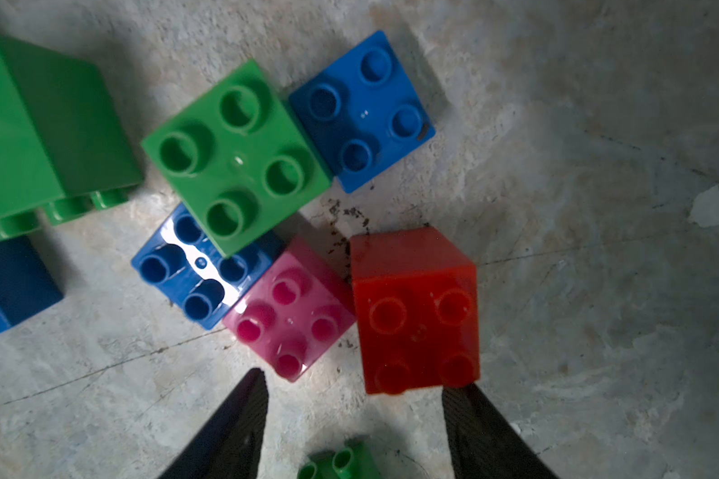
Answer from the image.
**Which way would a fan aimed from the red lego brick near 414,275 at the green brick near 233,153 push the air, left or right as seen by the camera?**
left

**If a finger tracing straight across the picture must touch the red lego brick near 414,275 before the green brick near 233,153, does it start from the right or left?**
right

